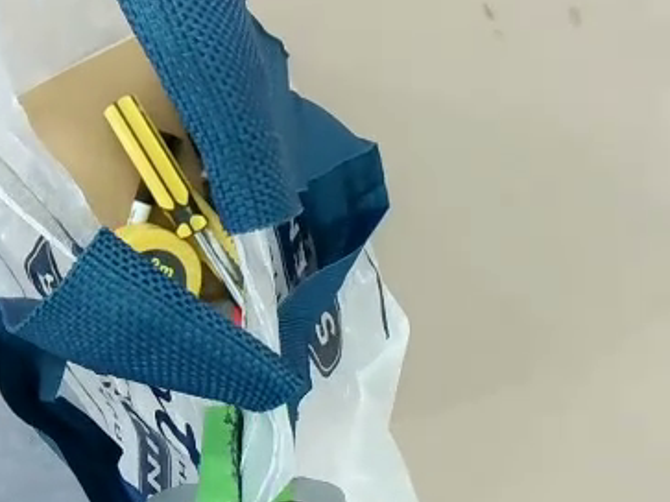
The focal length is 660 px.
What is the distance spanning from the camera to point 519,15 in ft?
1.243

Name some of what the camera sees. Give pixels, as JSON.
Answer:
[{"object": "flat tan packet", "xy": [71, 119]}, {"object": "navy handle", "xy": [157, 349]}]

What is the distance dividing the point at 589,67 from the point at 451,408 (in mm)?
235

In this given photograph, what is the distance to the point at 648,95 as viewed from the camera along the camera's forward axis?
396 mm

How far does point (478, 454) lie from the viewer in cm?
42.8

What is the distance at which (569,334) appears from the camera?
419mm

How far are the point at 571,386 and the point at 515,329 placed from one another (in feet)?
0.203

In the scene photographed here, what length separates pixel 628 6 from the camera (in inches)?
15.13

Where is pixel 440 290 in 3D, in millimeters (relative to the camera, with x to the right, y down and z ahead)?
(65, 24, 404)

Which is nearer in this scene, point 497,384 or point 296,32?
point 296,32

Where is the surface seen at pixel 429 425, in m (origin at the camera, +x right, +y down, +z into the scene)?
(0.063, 0.112, 0.420)

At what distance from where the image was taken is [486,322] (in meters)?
0.411

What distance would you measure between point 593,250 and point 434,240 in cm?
10.8

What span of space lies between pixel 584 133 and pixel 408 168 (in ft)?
0.383

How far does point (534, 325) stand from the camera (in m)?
0.416

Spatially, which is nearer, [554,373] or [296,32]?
[296,32]

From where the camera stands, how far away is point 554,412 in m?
0.429
